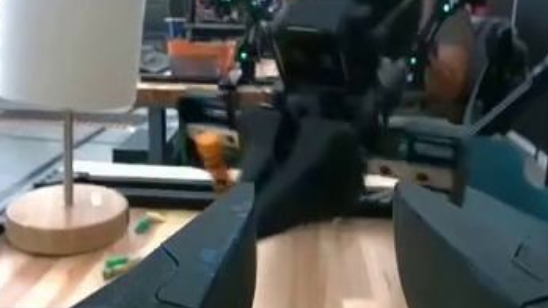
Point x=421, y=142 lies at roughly 273 mm from the camera.
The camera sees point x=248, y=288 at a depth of 93 mm.
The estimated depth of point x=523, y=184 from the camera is 634 mm.
